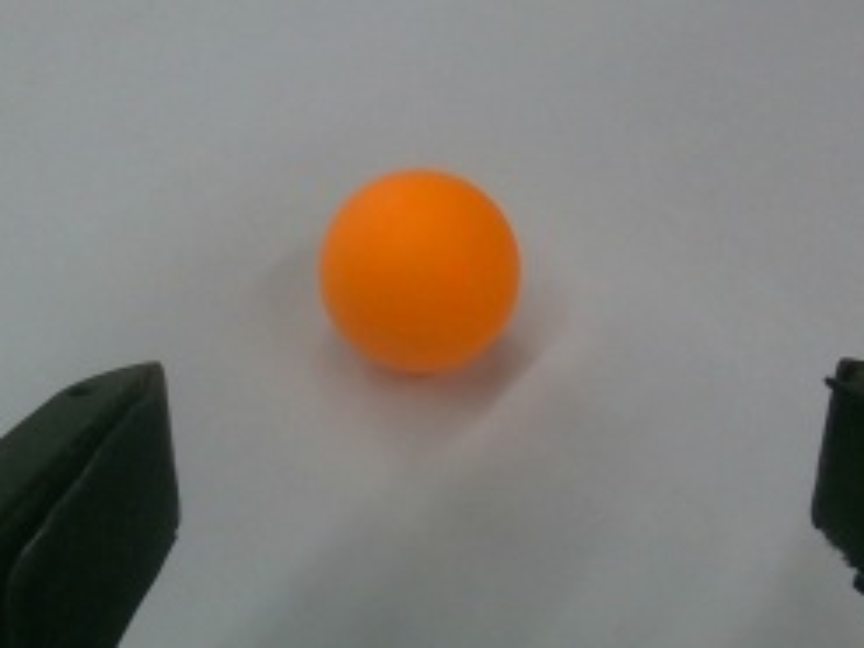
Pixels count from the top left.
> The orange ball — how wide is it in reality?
1.5 inches.
